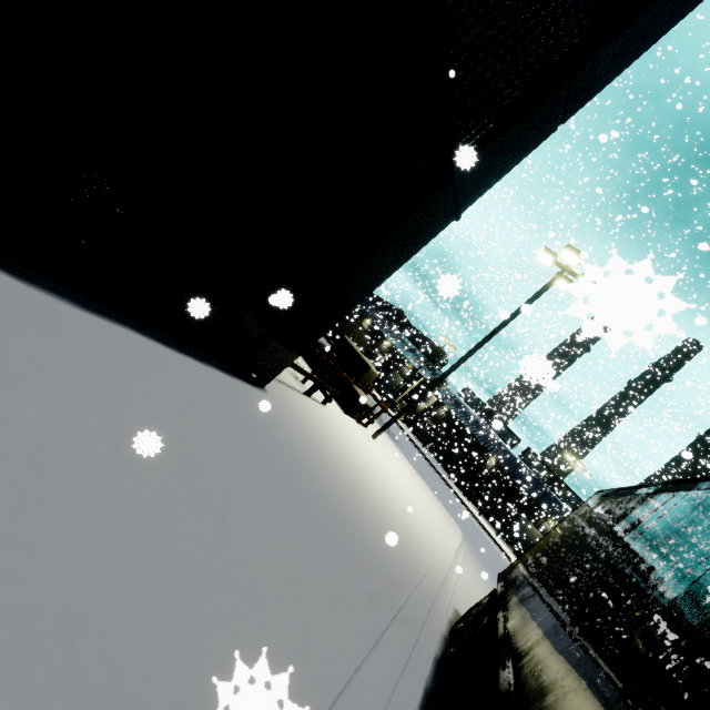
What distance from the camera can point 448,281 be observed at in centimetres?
232

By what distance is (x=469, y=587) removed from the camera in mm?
10305

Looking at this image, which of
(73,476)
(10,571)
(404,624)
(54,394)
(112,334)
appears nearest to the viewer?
(10,571)

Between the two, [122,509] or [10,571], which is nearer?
[10,571]

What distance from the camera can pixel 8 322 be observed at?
8.86 ft

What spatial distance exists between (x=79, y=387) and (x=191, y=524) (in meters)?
1.40

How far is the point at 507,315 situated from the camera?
16.3 ft

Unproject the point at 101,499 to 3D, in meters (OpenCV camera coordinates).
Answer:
(-1.62, 0.93, 2.27)

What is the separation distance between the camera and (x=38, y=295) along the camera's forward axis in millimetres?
3236

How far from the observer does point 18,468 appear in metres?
1.99

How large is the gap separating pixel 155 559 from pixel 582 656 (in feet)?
9.89

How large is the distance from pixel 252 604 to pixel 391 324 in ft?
165

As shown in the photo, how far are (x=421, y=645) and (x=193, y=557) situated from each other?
408 cm

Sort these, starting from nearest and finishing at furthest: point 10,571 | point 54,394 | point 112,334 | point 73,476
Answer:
point 10,571, point 73,476, point 54,394, point 112,334

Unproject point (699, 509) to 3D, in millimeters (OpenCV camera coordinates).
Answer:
(3078, 1383, 3172)

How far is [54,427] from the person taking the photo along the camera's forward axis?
2371mm

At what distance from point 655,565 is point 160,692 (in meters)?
3.59

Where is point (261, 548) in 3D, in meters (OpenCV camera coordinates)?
(-0.85, 1.76, 3.24)

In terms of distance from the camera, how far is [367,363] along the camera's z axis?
13727 mm

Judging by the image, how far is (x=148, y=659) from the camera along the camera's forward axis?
1837mm

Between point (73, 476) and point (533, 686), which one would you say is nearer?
point (73, 476)

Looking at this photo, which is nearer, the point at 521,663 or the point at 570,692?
the point at 570,692

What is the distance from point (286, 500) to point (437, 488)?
2057 cm
